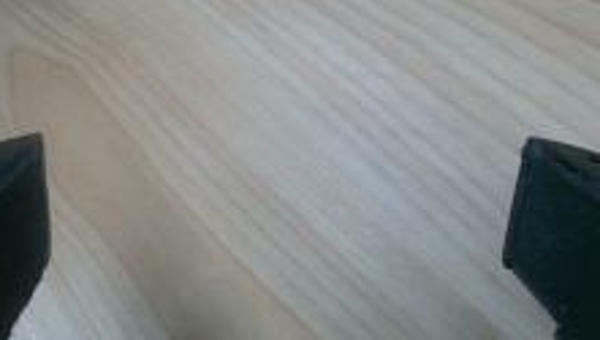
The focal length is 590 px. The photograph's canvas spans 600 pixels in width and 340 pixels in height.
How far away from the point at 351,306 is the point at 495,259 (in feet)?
0.102

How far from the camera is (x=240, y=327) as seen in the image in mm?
123

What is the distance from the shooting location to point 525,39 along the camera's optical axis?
16.0 centimetres

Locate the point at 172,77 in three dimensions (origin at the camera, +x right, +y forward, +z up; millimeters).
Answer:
(-36, 161, 26)

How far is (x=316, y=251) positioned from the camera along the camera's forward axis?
0.430 ft

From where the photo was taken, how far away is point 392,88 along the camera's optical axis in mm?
154

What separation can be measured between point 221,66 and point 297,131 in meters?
0.031

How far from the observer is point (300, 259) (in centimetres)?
13.0

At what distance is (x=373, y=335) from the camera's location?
12.1cm

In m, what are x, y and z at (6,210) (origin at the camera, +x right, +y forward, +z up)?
(-0.037, 0.071, -0.005)

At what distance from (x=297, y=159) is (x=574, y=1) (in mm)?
87

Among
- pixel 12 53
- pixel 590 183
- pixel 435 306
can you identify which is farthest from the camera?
pixel 12 53

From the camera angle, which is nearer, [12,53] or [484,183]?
[484,183]

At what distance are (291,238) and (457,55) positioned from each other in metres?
0.066

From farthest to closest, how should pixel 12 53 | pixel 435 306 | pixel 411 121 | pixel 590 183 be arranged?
pixel 12 53 > pixel 411 121 > pixel 435 306 > pixel 590 183

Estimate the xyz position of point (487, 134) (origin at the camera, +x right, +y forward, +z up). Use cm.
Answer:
(4.3, 14.5, 0.8)

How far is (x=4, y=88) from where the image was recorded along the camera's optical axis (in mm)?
164

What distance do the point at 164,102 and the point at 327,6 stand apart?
55 millimetres

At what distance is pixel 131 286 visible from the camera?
129 millimetres

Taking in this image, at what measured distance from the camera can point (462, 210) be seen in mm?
134

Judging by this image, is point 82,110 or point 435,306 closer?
point 435,306

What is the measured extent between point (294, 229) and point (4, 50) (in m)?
0.111

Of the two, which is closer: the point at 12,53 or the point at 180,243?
the point at 180,243
